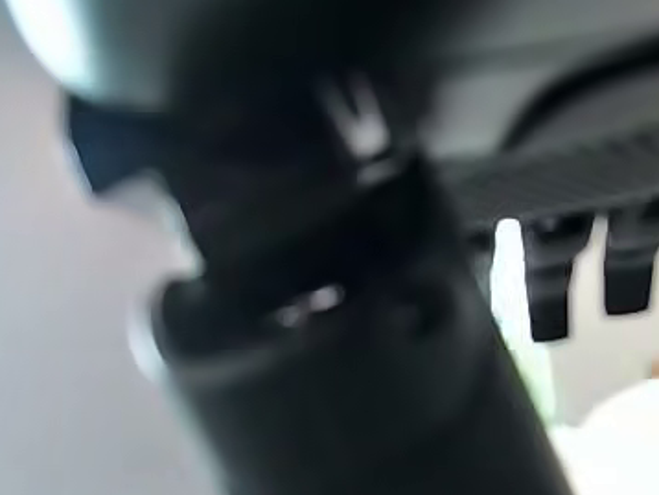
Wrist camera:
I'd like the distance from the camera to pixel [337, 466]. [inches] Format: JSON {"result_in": 2.3}
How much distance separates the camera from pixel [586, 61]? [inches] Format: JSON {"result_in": 2.2}
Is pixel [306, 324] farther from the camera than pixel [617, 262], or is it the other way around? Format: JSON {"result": "pixel [617, 262]"}
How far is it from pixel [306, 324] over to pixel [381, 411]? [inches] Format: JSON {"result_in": 0.5}
